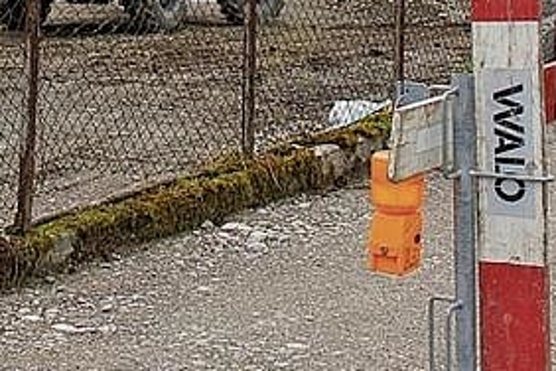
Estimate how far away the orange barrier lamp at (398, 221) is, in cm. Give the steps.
Opposite edges: (388, 151), (383, 275)
Actual size ≈ 34.8 cm
Size in the image = √((388 - 383)² + (275 - 151)²) = 124 px
Focal length ≈ 1700 px
Distance = focal length × actual size / size in the image = 1700 × 34.8 / 124 = 477.1 cm
